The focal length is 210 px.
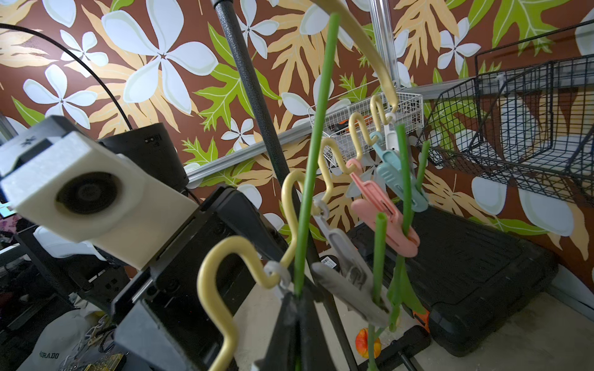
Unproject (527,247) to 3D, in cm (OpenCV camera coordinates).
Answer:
(46.3, 11.7, 41.5)

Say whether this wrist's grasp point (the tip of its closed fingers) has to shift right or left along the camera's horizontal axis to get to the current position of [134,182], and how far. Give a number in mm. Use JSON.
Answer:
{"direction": "left", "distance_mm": 82}

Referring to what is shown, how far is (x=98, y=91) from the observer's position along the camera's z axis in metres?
0.531

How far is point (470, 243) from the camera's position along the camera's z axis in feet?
1.546

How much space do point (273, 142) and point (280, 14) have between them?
0.510 meters

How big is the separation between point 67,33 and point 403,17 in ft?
2.700

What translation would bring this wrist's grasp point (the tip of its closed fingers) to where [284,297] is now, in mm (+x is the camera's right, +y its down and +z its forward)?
(-5, -6, -7)

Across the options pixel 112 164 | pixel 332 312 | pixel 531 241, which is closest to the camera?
pixel 112 164

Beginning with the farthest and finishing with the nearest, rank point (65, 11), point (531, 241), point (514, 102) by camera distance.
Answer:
1. point (65, 11)
2. point (531, 241)
3. point (514, 102)

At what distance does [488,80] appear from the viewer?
37.4 centimetres

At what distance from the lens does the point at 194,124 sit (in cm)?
59.5

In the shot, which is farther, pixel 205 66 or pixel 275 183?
pixel 275 183

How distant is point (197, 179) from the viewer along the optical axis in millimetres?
633

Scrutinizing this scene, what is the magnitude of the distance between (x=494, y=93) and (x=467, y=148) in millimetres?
152

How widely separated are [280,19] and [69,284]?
70.5 centimetres

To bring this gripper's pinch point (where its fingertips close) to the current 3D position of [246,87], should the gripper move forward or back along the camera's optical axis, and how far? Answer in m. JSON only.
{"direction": "forward", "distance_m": 0.114}

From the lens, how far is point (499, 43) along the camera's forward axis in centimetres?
36.5

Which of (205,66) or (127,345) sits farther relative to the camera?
(205,66)

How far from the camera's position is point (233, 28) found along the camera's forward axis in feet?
0.627

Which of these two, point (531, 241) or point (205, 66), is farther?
point (205, 66)

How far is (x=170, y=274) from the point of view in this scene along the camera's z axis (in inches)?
4.86

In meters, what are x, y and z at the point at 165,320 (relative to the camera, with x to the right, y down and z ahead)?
(-0.069, 0.067, 0.111)

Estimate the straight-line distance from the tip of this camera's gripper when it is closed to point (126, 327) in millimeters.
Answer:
92

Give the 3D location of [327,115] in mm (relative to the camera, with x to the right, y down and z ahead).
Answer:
(98, -200, 639)

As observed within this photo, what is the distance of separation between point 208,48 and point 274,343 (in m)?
0.659

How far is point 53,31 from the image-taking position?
0.485 m

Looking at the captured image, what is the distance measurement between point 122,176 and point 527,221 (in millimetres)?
664
